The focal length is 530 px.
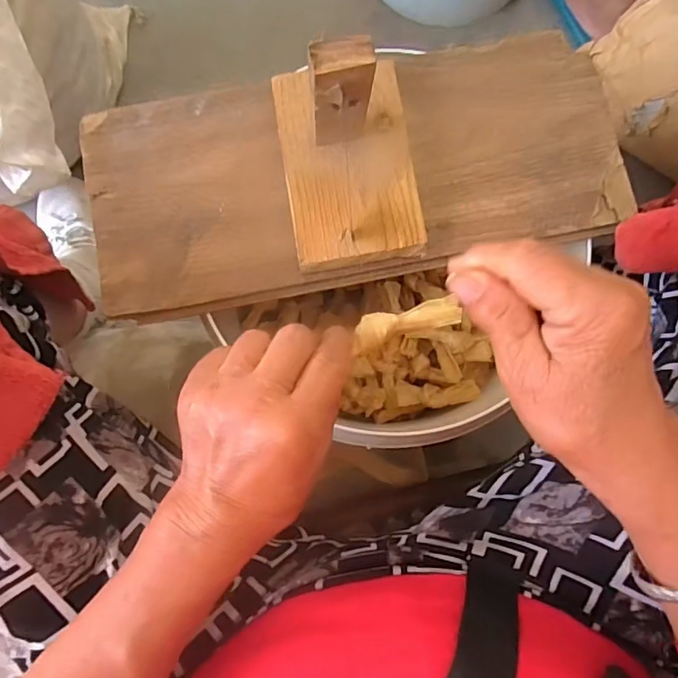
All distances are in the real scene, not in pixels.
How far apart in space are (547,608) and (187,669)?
0.745ft

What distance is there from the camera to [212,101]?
40.0 centimetres

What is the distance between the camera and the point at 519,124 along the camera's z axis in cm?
39.5

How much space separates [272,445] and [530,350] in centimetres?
12.5

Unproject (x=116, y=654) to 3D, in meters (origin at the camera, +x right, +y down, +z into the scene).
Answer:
(-0.107, 0.152, 0.254)

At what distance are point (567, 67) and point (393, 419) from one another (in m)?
0.32

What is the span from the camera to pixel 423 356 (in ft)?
1.56

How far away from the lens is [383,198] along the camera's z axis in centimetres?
36.6

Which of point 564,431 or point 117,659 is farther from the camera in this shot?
point 117,659

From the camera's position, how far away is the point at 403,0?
0.76 meters

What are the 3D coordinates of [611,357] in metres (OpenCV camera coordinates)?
(0.111, 0.008, 0.215)

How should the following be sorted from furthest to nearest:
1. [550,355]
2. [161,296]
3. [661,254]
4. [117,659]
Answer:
[161,296]
[661,254]
[117,659]
[550,355]

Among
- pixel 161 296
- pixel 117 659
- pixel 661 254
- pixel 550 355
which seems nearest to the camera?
pixel 550 355

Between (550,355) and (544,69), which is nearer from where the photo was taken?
(550,355)

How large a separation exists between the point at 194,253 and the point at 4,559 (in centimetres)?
22.0

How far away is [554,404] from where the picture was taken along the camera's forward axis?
229 mm

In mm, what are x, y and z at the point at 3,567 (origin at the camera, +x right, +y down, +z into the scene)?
(-185, 126, 292)

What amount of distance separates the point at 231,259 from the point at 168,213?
59 millimetres

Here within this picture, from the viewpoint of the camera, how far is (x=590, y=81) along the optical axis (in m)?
0.40

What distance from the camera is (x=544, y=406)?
23.1 cm

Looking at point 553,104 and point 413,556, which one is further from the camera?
point 553,104

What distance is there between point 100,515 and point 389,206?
27.0cm

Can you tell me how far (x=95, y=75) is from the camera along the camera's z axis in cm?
64.4
